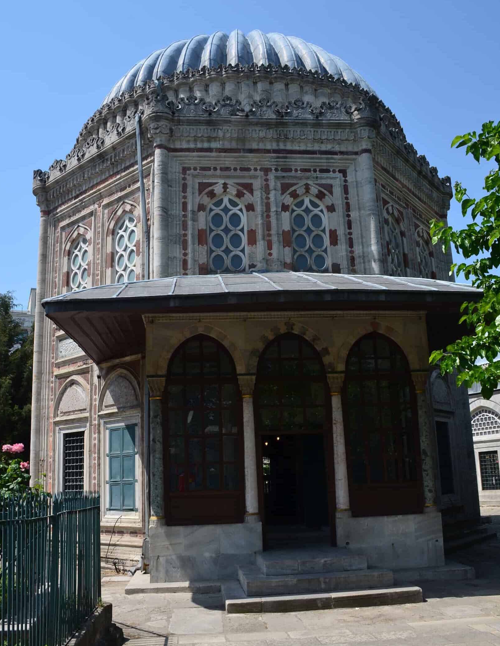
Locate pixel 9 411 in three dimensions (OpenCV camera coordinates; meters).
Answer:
(-7.85, 2.91, 20.30)

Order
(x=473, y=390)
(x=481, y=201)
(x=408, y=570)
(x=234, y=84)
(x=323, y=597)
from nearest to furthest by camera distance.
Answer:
(x=481, y=201) → (x=323, y=597) → (x=408, y=570) → (x=234, y=84) → (x=473, y=390)

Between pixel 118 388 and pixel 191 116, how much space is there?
555 centimetres

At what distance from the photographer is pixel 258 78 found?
1456 centimetres

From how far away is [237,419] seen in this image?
378 inches

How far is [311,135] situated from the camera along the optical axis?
12635 mm

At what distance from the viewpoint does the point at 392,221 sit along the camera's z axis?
13.7 meters

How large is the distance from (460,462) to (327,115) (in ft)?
27.2

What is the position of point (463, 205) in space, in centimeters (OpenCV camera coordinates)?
(196, -107, 568)

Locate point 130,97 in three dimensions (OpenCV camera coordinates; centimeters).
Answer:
(-274, -516, 1428)

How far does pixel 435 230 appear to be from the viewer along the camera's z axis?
5.96m

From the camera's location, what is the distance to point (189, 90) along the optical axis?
14.6m

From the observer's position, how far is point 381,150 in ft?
43.5

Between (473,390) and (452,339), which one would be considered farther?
(473,390)

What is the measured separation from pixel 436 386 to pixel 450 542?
3314mm

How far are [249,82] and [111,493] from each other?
9674 mm

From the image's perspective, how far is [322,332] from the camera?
9.89 meters

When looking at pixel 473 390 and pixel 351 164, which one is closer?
pixel 351 164

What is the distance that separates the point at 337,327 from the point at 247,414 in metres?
2.02

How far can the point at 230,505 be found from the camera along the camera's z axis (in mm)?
9217

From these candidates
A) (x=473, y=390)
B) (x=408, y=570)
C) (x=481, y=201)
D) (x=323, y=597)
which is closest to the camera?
(x=481, y=201)

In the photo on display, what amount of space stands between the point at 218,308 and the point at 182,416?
1.76 meters

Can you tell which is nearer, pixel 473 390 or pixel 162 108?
pixel 162 108
